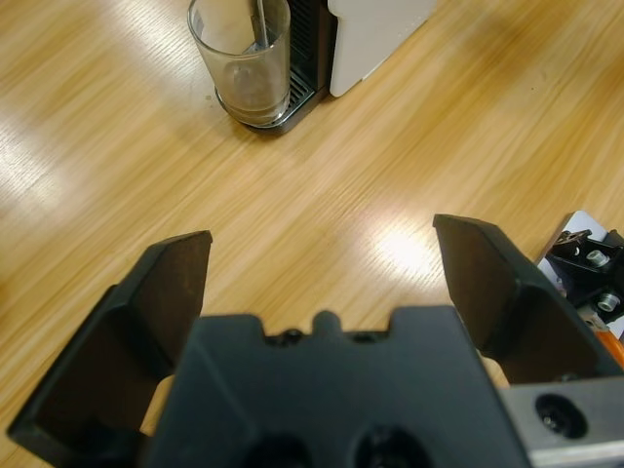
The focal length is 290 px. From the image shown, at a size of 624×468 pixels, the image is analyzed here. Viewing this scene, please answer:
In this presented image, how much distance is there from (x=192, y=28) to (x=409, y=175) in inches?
8.90

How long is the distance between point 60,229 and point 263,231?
0.627 ft

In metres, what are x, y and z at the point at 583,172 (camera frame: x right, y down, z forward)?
(0.299, -0.091, 0.321)

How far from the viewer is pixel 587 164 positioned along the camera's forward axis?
0.323m

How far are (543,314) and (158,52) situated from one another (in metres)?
0.406

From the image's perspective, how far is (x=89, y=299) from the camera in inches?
10.33

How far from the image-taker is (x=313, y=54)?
9.86 inches

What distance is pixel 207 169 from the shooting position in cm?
29.2

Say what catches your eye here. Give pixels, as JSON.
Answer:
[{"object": "clear glass tumbler", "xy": [242, 58]}]

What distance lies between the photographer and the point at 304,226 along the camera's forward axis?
28.9cm

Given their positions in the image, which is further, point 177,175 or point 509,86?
point 509,86

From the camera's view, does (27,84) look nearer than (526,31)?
Yes

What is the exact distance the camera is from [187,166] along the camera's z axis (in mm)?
291

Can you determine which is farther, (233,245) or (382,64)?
(382,64)

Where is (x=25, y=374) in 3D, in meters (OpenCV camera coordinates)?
(-0.259, 0.108, 0.248)

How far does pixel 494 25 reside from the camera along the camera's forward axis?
1.146ft

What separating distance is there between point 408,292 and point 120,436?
25.9 cm

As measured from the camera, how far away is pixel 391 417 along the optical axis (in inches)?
1.65
